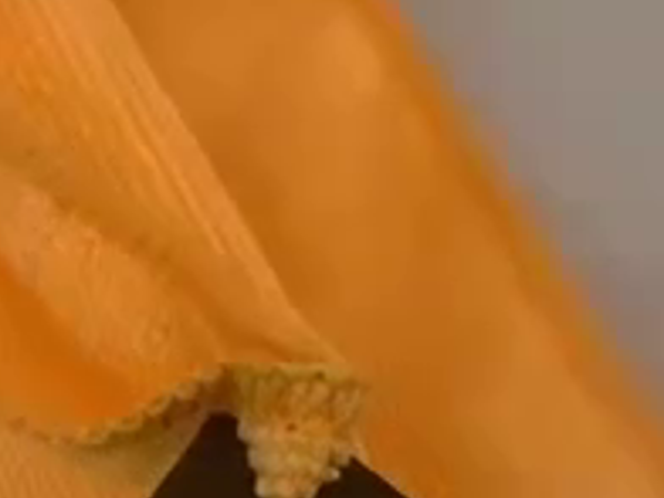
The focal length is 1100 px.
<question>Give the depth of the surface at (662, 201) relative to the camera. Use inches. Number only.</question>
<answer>6.2</answer>
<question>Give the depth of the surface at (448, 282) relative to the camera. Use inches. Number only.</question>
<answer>6.2</answer>
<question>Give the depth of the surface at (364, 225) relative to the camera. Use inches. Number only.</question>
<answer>6.3</answer>
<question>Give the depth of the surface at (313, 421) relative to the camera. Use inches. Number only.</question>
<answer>4.1</answer>
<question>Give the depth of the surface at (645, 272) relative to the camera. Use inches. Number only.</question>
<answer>6.2</answer>
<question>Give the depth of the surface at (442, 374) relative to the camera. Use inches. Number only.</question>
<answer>6.0</answer>
